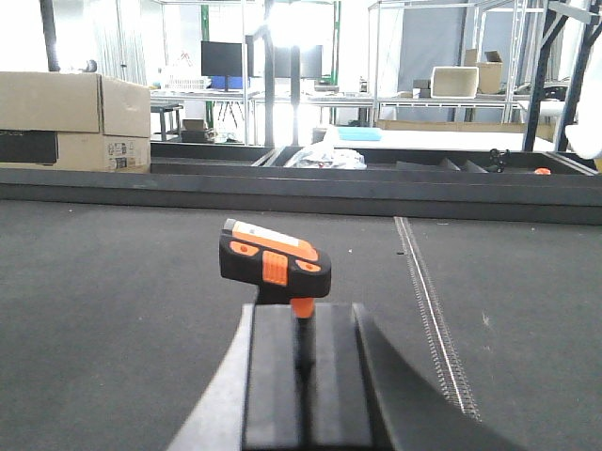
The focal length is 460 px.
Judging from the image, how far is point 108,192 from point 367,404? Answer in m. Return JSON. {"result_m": 1.114}
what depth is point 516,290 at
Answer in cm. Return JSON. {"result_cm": 69.7}
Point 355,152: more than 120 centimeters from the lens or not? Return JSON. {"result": true}
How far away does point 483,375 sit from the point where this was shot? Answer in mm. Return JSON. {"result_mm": 509}
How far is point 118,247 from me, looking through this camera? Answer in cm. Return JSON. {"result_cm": 85.4}
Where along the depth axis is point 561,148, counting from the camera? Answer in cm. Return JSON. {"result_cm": 201.0}
